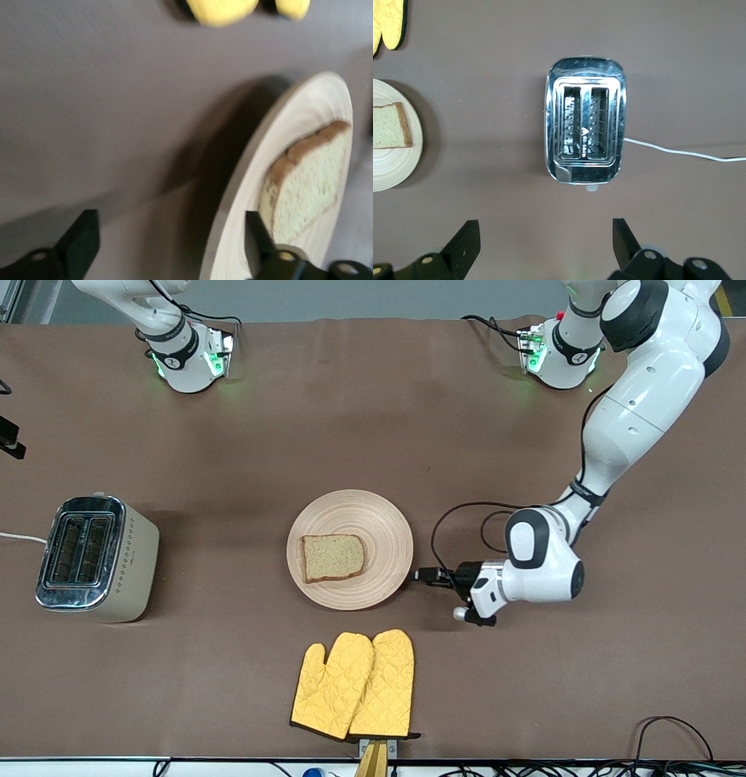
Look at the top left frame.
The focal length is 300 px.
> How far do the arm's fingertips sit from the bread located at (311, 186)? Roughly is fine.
19 centimeters
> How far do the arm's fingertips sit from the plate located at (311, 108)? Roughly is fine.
18 centimeters
